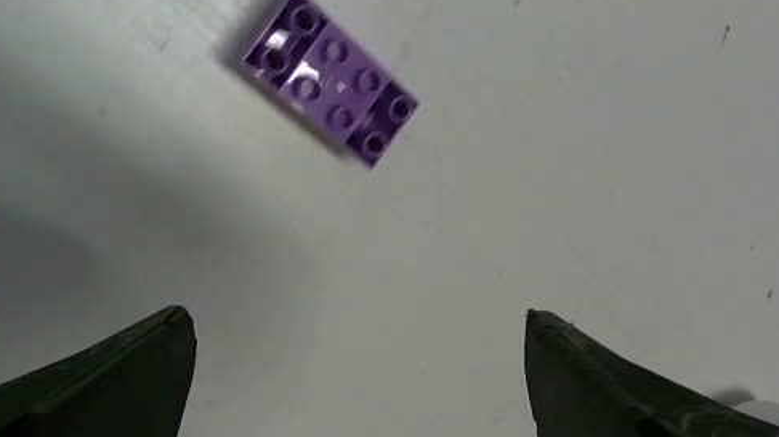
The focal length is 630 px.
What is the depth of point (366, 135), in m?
0.227
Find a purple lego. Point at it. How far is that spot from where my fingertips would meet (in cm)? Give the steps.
Where the fingertips would meet: at (356, 323), depth ≈ 14.9 cm
Purple lego: at (318, 71), depth ≈ 21.2 cm
Forward = object depth - fingertip depth = 21.2 - 14.9 = 6.3 cm
Right of the fingertips ≈ -1.5 cm
Down from the fingertips ≈ -7.8 cm
Straight-line distance = sqrt(forward^2 + right^2 + down^2) = sqrt(6.3^2 + (-1.5)^2 + (-7.8)^2) = 10.1 cm
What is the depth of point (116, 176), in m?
0.212
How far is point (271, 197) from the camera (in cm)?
24.1
